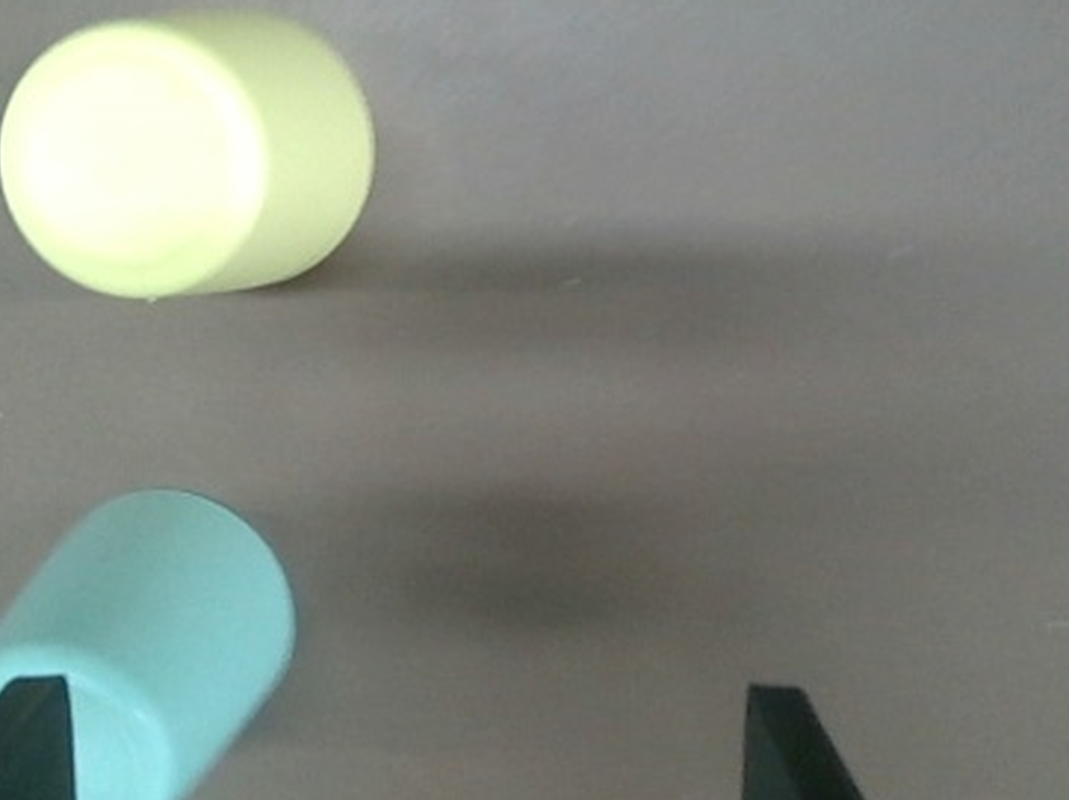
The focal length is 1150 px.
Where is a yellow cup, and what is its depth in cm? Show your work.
Location: (187, 152)
Edge pixels: (174, 17), (199, 291)
Size in pixels = sqrt((199 - 174)^2 + (291 - 17)^2) = 275 px
Real size ≈ 5.7 cm
Distance from the camera = focal length * real size / size in pixels = 1150 * 5.7 / 275 = 23.8 cm
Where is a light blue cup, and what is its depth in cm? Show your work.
Location: (163, 615)
Edge pixels: (22, 594), (221, 753)
Size in pixels = sqrt((221 - 22)^2 + (753 - 594)^2) = 255 px
Real size ≈ 6.3 cm
Distance from the camera = focal length * real size / size in pixels = 1150 * 6.3 / 255 = 28.4 cm
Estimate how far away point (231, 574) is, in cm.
31.1
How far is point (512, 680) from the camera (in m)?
0.337
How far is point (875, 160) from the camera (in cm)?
30.5
